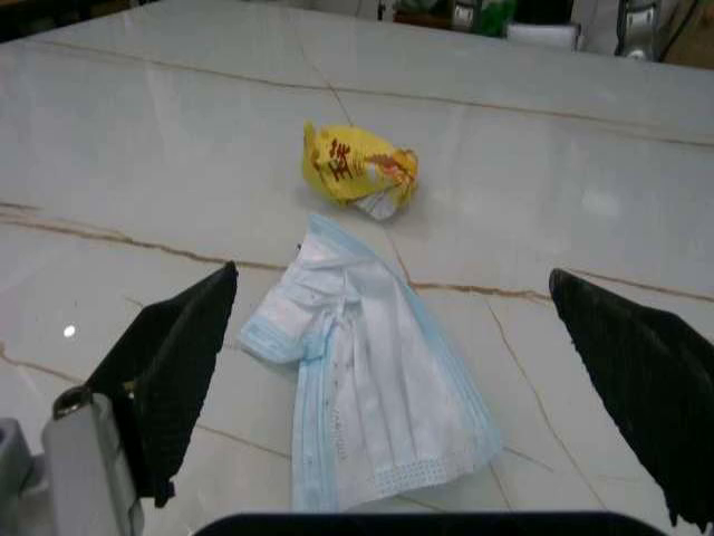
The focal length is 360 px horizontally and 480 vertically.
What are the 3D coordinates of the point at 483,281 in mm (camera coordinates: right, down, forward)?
(86, 7, 240)

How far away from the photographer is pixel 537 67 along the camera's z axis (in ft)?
1.650

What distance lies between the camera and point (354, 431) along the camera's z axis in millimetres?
178

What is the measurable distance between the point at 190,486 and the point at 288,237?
14.8 centimetres

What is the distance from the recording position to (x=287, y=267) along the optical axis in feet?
0.836

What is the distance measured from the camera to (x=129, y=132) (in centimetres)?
39.7

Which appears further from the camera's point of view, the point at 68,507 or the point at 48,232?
the point at 48,232

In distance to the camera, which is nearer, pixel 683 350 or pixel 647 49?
pixel 683 350

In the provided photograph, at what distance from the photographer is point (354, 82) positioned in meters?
0.479

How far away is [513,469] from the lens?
164 millimetres

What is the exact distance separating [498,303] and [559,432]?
70 mm

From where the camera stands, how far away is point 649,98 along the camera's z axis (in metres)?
0.424

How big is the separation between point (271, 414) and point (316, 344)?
40 millimetres

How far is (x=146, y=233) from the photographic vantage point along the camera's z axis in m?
0.281

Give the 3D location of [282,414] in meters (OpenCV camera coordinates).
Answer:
(-0.036, 0.056, 0.183)

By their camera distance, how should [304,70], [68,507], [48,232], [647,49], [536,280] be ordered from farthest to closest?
[647,49]
[304,70]
[48,232]
[536,280]
[68,507]

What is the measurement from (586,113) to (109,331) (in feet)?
1.565
